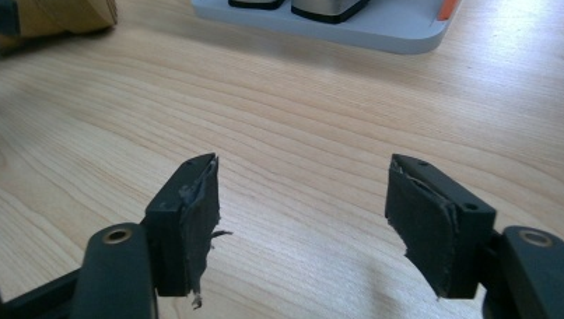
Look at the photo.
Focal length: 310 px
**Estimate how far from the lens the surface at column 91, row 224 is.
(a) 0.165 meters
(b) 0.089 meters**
(a)

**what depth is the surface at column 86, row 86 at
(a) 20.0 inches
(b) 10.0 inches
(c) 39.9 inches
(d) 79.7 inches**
(b)

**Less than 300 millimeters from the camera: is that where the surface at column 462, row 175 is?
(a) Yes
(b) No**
(a)

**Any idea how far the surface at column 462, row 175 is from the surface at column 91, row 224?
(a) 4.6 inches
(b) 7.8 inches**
(b)

